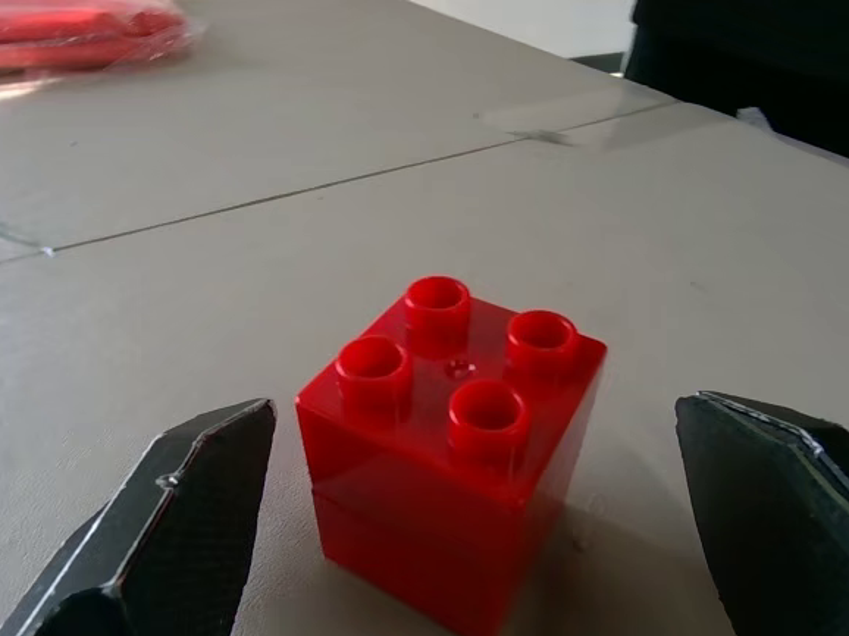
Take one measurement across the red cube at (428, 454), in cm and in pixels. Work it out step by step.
True size ≈ 5.0 cm
Edges: (367, 577), (501, 308)
Apparent size = √((501 - 367)² + (577 - 308)²) = 301 px
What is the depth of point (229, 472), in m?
0.082
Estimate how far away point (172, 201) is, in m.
0.200
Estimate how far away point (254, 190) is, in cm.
20.6
